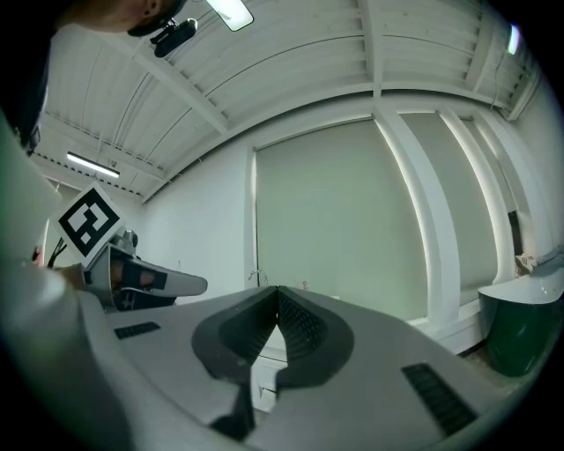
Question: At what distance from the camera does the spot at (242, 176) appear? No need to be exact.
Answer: 140 centimeters

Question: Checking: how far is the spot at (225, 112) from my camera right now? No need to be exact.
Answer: 134 centimeters

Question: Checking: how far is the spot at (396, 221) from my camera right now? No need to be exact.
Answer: 90 centimeters

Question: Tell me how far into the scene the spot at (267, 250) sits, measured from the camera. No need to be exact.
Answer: 131 centimeters

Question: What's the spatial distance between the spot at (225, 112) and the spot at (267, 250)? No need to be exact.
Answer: 180 centimeters

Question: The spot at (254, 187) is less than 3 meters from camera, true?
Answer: Yes

